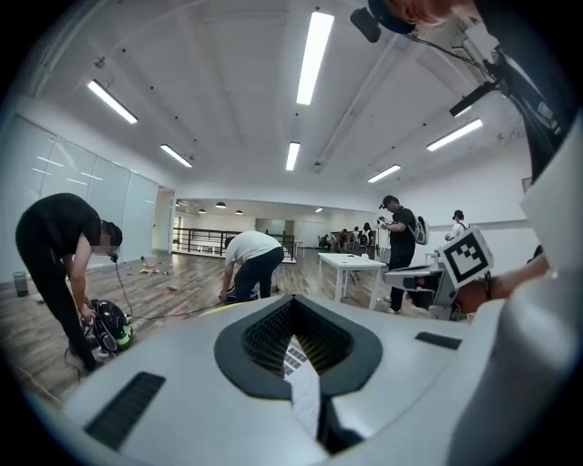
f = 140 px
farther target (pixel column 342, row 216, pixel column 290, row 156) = Pixel column 342, row 216.
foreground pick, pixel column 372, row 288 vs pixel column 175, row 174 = Pixel column 372, row 288.
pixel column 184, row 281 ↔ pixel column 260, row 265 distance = 1.85m.
